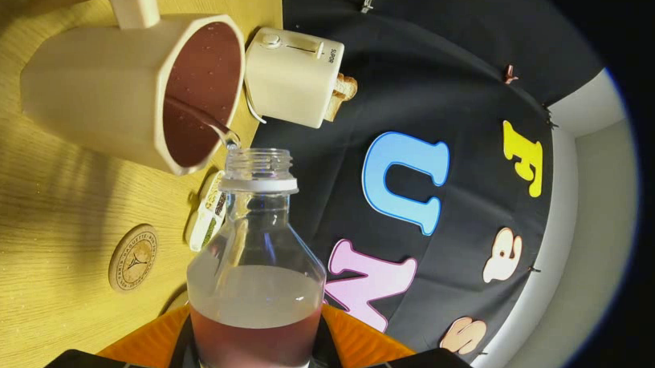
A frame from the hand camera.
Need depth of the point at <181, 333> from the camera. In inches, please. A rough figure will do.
Approximately 3 inches
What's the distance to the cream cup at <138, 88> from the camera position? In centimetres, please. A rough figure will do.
Approximately 6 centimetres
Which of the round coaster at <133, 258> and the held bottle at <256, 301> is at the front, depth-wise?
The held bottle
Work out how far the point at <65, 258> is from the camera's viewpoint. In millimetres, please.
Approximately 108 millimetres
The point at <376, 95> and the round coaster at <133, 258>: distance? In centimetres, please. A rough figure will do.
Approximately 84 centimetres
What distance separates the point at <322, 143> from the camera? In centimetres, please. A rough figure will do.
Approximately 76 centimetres
